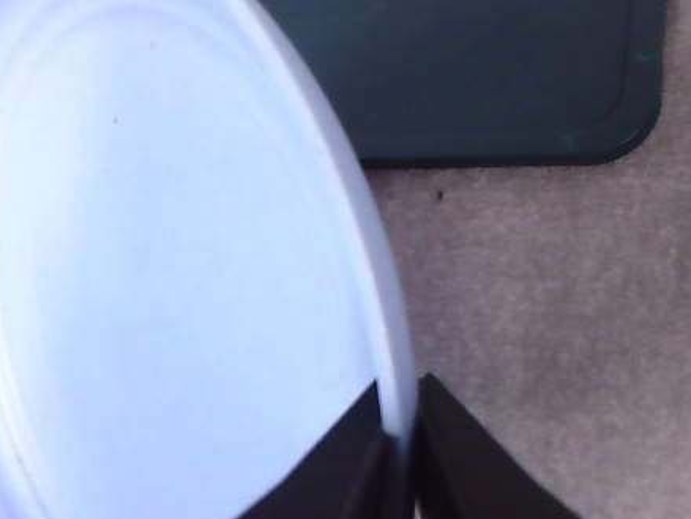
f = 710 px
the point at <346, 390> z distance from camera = 135 millimeters
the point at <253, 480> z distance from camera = 162 millimeters
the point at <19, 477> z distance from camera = 222 millimeters
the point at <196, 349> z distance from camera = 172 millimeters
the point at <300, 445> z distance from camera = 149 millimeters
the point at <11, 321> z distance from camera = 221 millimeters
